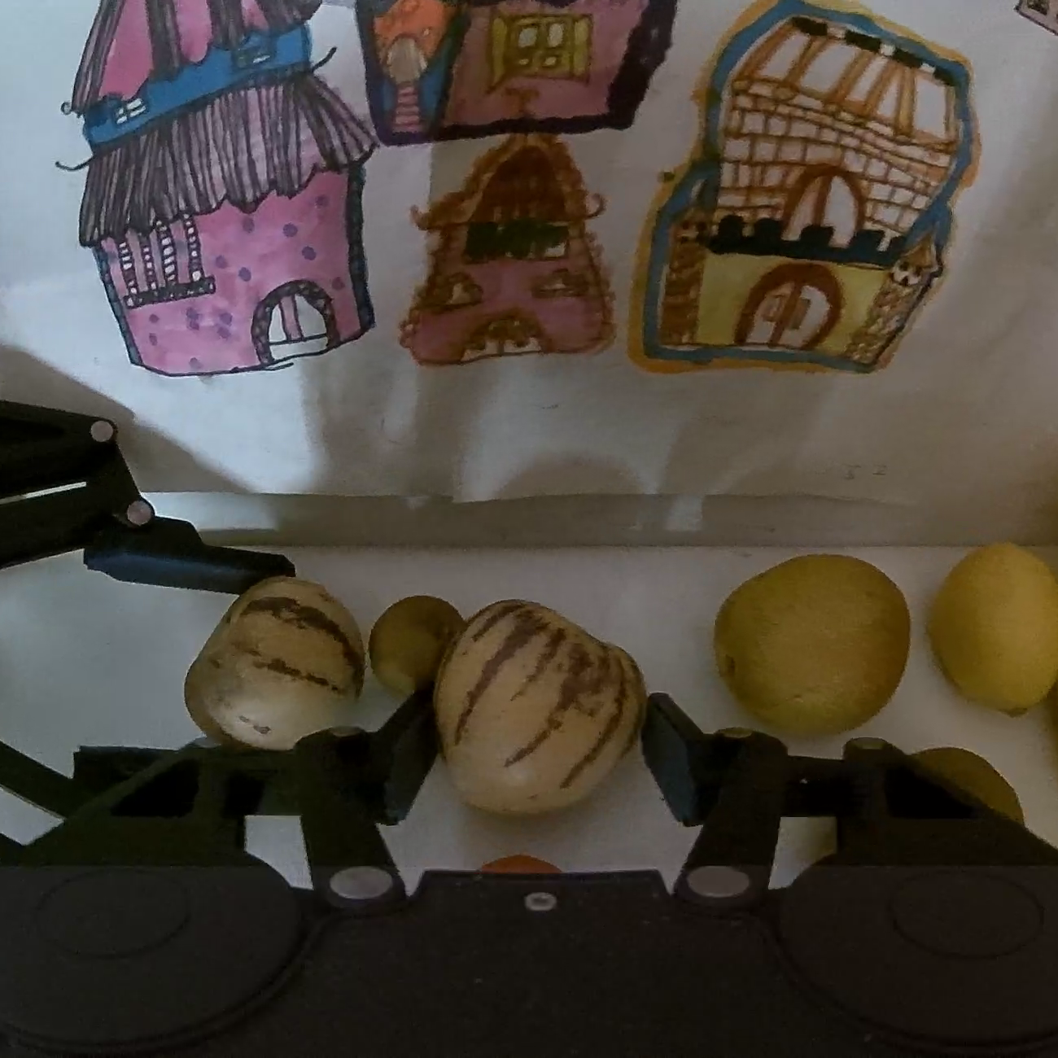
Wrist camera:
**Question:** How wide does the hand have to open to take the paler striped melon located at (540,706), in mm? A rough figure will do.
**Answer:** 44 mm

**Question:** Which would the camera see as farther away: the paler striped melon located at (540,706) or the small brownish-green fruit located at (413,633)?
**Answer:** The small brownish-green fruit

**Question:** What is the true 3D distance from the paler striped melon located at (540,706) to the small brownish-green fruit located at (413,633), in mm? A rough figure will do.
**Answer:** 53 mm

